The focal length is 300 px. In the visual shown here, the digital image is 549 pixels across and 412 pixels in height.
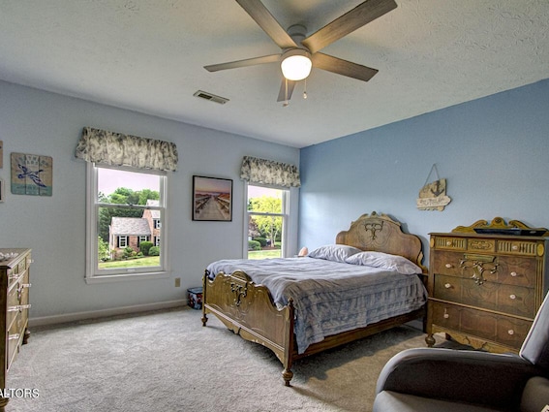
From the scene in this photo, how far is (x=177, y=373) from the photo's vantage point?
2269 millimetres

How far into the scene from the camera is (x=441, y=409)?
3.95 feet

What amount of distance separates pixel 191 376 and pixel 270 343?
654mm

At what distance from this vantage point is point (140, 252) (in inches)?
148

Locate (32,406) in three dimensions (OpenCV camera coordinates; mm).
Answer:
(-1539, 1273, 1813)

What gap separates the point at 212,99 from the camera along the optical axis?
3.27 meters

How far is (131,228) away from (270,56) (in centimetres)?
280

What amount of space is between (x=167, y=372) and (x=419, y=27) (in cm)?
310

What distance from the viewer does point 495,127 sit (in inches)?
123

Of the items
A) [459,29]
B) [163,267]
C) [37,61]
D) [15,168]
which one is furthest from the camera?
[163,267]

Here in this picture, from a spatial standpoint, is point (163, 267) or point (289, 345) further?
point (163, 267)

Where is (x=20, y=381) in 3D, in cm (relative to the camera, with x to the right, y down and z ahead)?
(-183, 127, 206)

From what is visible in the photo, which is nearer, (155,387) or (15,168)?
(155,387)

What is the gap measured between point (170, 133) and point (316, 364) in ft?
10.7

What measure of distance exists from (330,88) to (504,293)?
241 cm

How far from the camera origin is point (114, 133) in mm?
3505

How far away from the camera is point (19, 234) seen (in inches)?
118

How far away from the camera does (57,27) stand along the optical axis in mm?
2030

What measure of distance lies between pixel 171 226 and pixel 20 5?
2661mm

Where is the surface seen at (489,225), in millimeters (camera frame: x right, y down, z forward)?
(2179, 196, 3097)

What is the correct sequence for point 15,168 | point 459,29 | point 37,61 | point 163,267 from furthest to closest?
point 163,267, point 15,168, point 37,61, point 459,29

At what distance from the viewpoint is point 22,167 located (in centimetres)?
300

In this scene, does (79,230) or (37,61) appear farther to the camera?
(79,230)
